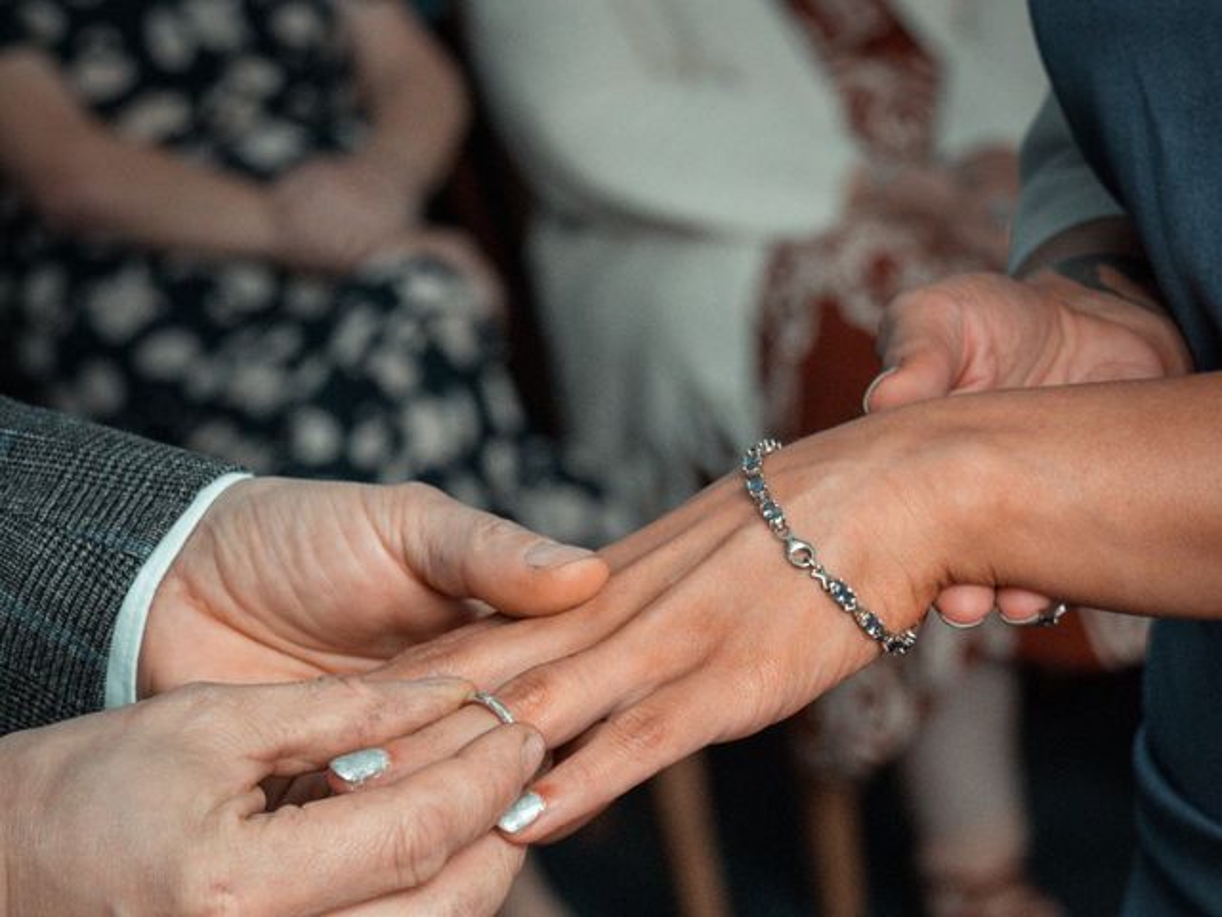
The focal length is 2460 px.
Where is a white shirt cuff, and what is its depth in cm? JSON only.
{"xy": [147, 591], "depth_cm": 65.7}
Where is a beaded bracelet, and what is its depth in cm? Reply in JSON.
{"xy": [810, 558], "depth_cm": 63.9}
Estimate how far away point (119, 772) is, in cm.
56.7
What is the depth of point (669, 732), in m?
0.615
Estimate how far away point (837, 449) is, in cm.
65.7
